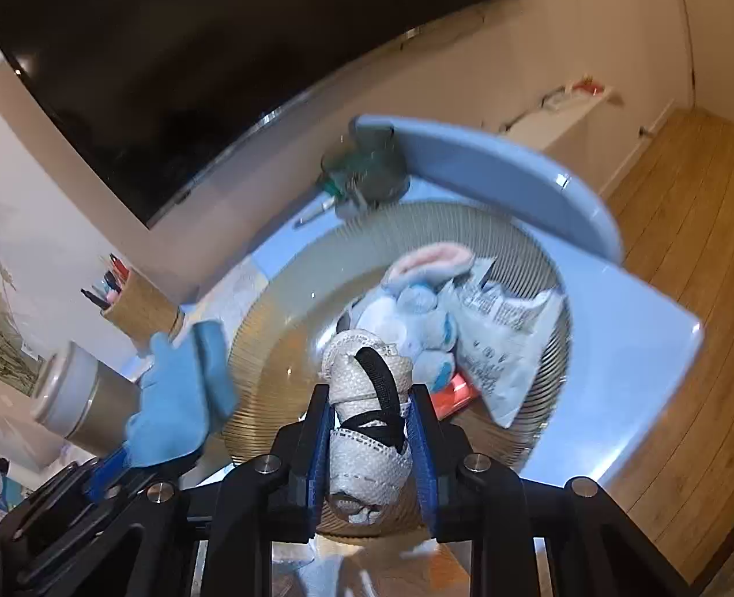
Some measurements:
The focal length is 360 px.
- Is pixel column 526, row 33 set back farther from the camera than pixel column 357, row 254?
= yes
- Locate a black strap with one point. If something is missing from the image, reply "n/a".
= column 389, row 395
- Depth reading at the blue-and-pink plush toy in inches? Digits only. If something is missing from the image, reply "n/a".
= 9.7
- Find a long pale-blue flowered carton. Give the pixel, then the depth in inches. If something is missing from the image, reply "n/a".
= n/a
